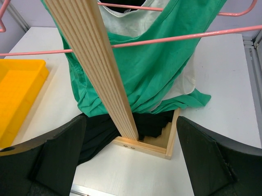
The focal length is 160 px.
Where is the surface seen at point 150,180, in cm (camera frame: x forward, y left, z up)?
(43.6, -4.8, -22.1)

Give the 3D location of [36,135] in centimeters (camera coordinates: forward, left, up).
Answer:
(54.9, 33.0, -12.3)

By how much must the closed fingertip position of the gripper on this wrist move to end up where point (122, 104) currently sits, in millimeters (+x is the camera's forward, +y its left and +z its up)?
(129, 15, 11)

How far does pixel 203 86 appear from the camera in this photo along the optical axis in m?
0.570

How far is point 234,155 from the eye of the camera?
2.65 inches

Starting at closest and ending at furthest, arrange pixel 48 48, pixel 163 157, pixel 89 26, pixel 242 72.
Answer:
pixel 89 26
pixel 163 157
pixel 242 72
pixel 48 48

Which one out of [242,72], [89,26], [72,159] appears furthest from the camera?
[242,72]

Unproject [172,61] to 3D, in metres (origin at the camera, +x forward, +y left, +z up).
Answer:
(0.282, -0.069, 0.068)

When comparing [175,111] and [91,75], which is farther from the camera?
[175,111]

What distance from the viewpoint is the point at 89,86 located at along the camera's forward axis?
0.438 meters

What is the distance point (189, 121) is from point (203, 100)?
0.431m

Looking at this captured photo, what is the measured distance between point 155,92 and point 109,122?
15.7cm

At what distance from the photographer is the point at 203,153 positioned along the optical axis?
95mm

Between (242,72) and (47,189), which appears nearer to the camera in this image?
(47,189)

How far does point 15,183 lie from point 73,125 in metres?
0.060

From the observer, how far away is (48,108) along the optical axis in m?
0.601

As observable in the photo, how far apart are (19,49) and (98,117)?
700 mm

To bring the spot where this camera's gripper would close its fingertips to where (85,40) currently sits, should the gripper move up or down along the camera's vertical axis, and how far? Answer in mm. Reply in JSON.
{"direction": "up", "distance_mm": 83}

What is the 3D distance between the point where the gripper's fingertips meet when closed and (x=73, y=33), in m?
0.108

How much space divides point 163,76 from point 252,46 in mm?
593

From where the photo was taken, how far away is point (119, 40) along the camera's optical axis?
1.119ft

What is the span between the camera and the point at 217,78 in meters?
0.580

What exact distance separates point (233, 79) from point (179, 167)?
37.3 centimetres

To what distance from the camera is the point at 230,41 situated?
2.182ft

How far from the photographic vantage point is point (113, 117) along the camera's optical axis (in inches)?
13.61

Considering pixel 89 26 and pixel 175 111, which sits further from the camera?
pixel 175 111

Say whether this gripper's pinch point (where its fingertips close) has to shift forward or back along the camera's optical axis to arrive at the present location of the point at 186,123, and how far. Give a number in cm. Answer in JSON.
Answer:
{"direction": "back", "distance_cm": 2.4}
